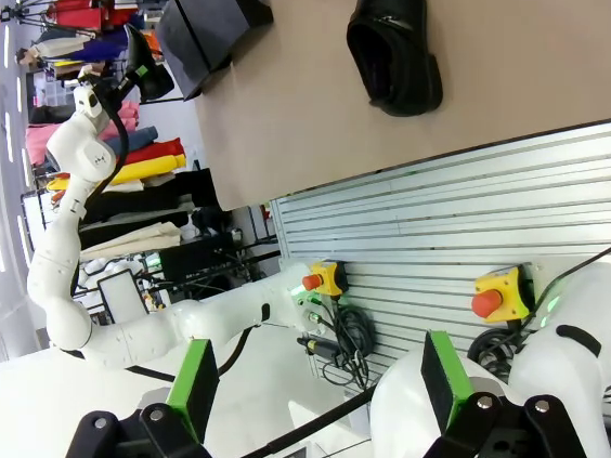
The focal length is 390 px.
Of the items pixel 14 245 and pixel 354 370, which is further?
pixel 14 245

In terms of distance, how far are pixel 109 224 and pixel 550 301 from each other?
2035mm

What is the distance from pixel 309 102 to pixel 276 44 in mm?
159

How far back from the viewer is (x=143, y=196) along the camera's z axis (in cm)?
202.5

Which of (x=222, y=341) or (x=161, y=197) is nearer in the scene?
(x=222, y=341)

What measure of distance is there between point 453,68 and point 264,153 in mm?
531

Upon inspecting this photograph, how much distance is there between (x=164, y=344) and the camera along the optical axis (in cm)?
86.7

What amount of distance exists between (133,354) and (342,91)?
73.0 centimetres

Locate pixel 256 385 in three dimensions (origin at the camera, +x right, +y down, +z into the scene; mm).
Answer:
(-168, 529, 1253)

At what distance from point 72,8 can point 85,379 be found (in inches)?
176.62

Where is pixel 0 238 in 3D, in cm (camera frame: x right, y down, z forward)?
(-347.0, 10.4, 352.6)

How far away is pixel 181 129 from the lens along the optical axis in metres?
4.126

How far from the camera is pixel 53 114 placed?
101.15 inches

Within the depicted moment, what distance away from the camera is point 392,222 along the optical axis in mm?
809

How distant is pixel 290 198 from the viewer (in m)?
1.125

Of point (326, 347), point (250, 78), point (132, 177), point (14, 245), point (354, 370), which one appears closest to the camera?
point (250, 78)

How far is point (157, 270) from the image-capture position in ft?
10.458

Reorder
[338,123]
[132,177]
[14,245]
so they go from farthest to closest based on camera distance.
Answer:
[14,245]
[132,177]
[338,123]

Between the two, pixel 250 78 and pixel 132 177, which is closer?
pixel 250 78

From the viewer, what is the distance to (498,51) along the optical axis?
395 millimetres

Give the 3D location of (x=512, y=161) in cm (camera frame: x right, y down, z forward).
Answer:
(32.4, -10.6, 55.2)

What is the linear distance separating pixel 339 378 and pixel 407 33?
98.1 cm

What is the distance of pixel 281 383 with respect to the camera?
4.181 ft
